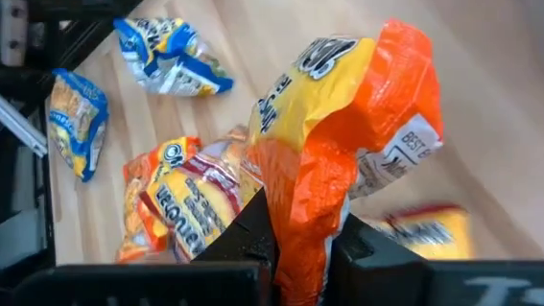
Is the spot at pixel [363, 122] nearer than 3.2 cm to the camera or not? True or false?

false

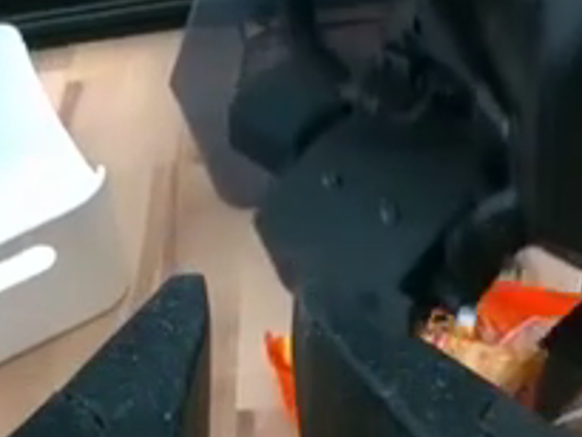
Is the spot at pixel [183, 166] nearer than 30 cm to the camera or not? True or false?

false

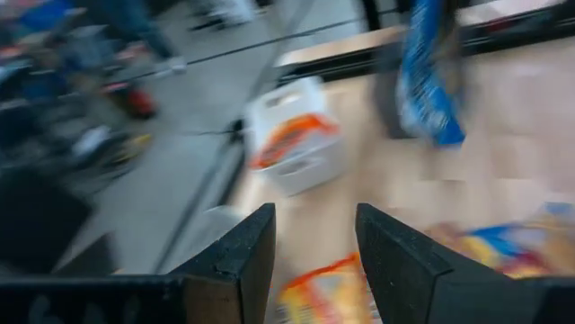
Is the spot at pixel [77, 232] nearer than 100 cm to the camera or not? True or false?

false

